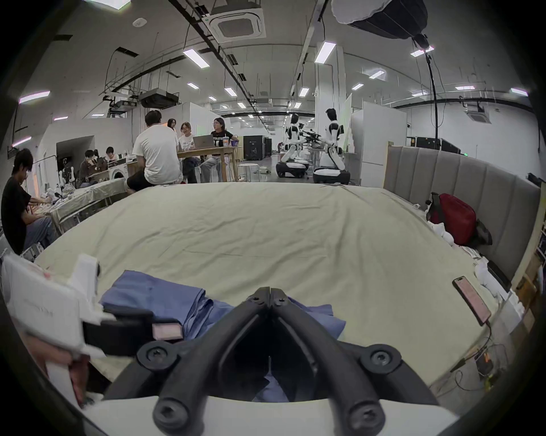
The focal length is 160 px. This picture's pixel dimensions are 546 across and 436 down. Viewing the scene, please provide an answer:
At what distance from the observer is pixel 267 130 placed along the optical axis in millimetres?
6987

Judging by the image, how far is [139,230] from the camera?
1.486 feet

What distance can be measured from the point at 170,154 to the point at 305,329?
1862mm

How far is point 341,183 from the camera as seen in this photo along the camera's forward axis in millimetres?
2785

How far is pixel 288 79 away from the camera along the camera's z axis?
548.0cm

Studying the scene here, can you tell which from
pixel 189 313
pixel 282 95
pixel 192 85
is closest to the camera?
pixel 189 313

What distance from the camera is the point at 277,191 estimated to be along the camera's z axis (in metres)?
0.88

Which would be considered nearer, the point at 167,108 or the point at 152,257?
the point at 152,257

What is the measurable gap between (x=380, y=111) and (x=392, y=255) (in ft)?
10.67

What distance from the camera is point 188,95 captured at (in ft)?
17.68

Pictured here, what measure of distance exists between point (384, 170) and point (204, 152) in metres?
1.87

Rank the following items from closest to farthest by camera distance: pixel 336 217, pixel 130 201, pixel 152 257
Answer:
pixel 152 257 < pixel 336 217 < pixel 130 201

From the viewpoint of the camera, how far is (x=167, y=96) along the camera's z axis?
4296mm

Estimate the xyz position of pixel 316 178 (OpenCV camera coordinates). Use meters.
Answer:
(0.816, -0.762, 2.939)

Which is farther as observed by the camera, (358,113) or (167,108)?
(167,108)

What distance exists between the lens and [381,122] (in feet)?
7.38

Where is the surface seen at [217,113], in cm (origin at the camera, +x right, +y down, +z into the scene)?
(-289.3, -541.0, 694.6)

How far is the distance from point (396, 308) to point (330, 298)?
0.14 m

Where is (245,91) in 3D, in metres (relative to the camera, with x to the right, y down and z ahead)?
(-1.332, -6.151, 6.234)

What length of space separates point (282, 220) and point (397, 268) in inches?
14.92

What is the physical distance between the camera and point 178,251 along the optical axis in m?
0.37

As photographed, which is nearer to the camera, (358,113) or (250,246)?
(250,246)

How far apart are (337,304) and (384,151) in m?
3.34
